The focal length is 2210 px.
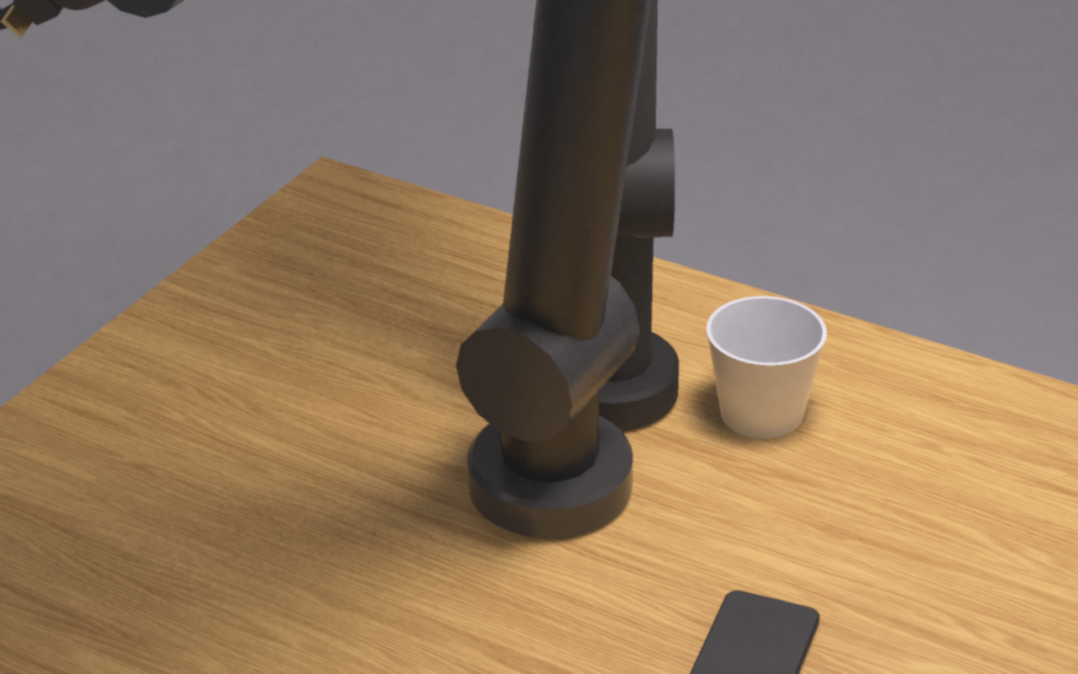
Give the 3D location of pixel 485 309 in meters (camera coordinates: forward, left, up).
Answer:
(1.868, 0.045, 0.023)

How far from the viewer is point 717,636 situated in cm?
152.6

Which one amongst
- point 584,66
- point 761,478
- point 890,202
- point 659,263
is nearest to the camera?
point 584,66

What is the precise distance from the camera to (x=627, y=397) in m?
1.709

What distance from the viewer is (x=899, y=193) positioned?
339.4 centimetres

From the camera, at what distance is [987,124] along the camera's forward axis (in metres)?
3.563

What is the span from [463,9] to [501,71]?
0.238m

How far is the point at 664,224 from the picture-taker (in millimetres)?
1631

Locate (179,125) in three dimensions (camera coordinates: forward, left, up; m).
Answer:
(3.592, 0.583, 0.344)

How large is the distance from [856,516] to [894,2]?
242.0 cm

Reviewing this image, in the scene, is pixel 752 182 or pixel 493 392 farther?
pixel 752 182

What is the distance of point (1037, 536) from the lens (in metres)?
1.621

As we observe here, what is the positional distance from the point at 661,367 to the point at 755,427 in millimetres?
88

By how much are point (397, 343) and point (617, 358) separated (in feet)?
0.960

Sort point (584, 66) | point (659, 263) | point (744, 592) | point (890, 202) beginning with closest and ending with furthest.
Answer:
1. point (584, 66)
2. point (744, 592)
3. point (659, 263)
4. point (890, 202)

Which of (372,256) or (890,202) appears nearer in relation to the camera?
(372,256)

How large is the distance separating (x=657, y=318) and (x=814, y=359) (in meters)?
0.208

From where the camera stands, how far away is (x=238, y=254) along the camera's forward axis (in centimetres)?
194.2

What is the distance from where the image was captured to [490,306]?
1872 millimetres

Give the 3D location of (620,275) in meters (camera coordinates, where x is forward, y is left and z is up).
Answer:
(1.667, -0.061, 0.046)

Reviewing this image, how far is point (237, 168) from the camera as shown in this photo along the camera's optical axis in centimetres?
347.8

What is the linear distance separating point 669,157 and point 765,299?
0.175 m
